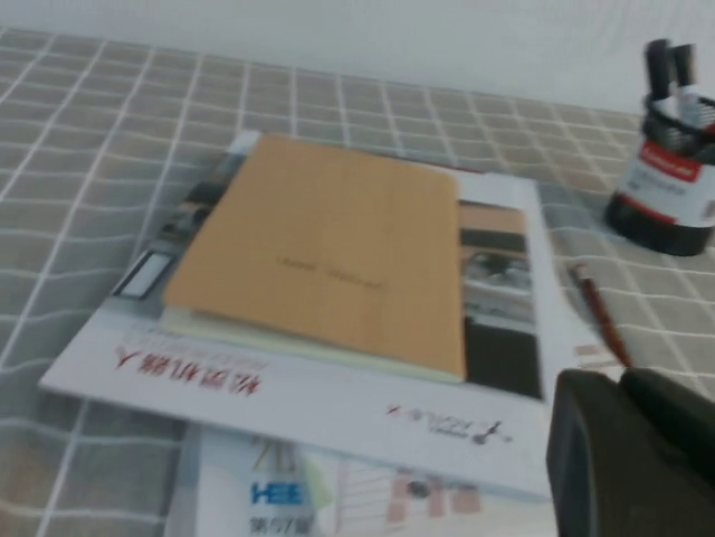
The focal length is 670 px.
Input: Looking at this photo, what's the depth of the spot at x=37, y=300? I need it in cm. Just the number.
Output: 36.7
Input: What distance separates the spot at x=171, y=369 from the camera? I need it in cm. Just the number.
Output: 29.4
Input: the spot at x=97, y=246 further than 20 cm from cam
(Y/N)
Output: Y
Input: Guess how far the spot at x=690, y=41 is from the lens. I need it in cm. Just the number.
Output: 75.5
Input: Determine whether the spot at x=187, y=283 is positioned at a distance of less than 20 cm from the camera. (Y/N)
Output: N
